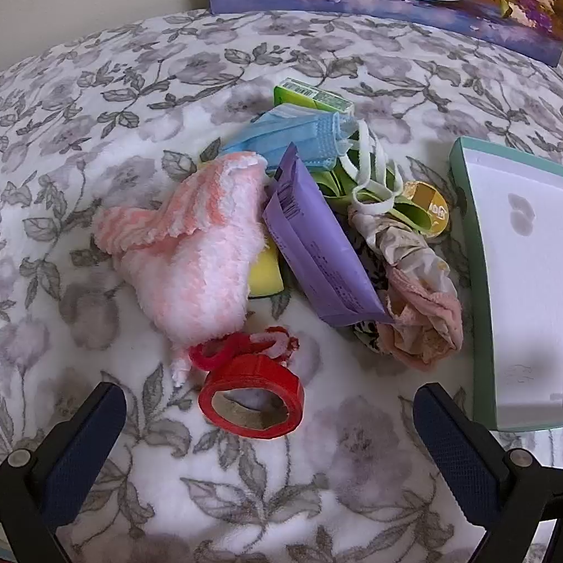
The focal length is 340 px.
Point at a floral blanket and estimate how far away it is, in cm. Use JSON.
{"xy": [5, 313], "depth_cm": 24.0}
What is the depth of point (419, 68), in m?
0.306
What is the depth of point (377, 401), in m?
0.201
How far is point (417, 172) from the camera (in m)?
0.260
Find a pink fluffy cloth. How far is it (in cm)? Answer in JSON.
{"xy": [187, 254], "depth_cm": 17.2}
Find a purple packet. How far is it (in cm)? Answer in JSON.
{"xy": [310, 239], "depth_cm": 17.0}
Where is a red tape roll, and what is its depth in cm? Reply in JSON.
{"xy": [248, 371], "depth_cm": 17.4}
